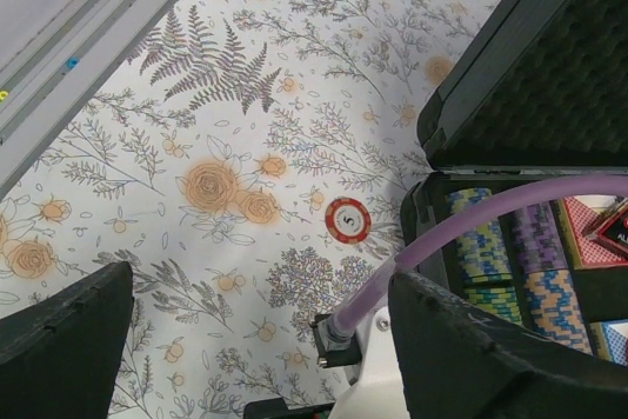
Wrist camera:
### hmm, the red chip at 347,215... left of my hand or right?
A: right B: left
A

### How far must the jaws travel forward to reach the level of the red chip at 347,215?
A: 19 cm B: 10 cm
A

